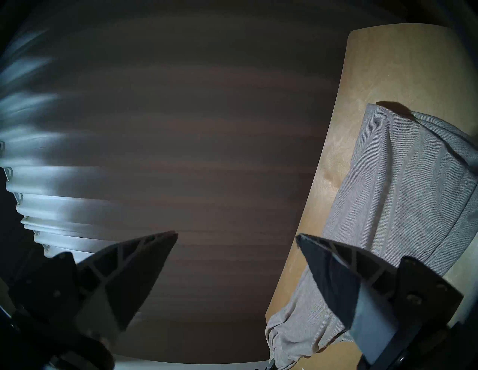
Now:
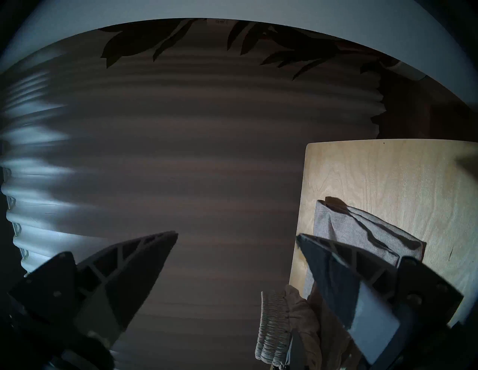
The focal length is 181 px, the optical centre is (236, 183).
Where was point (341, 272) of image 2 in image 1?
on the gripper
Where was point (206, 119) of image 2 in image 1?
[209, 14]
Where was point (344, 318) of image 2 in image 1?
on the gripper
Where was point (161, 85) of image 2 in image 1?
out of view
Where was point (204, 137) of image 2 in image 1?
[205, 37]
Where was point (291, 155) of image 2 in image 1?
[312, 67]
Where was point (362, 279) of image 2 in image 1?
on the gripper
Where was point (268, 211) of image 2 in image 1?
[278, 134]
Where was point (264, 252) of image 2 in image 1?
[269, 178]
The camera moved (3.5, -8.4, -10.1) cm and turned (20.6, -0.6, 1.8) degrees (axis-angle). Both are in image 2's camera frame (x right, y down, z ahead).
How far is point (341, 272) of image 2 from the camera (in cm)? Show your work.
In image 1: it moves with the camera, so can't triangulate
Estimated depth ≈ 6.8 cm
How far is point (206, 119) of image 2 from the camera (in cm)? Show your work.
In image 1: (209, 14)
Lens distortion: too large to triangulate
Estimated depth ≈ 93.6 cm
